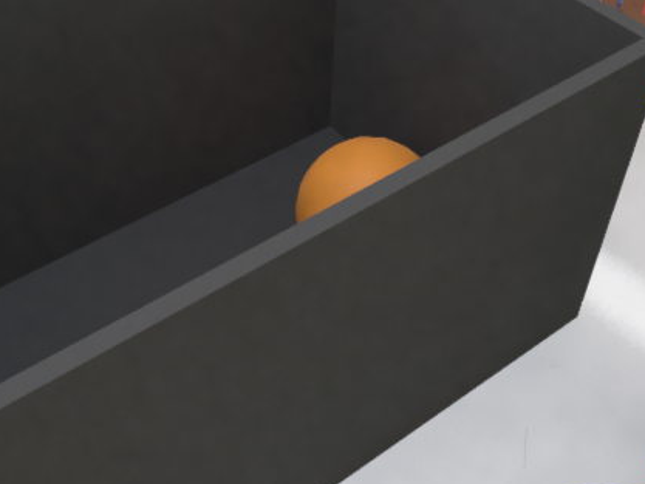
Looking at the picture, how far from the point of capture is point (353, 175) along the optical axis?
477 millimetres

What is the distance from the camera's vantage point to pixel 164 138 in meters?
0.524

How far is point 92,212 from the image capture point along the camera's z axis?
20.56 inches

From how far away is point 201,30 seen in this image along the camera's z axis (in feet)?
1.625

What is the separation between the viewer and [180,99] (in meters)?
0.515

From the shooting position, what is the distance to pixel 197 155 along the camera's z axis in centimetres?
54.9
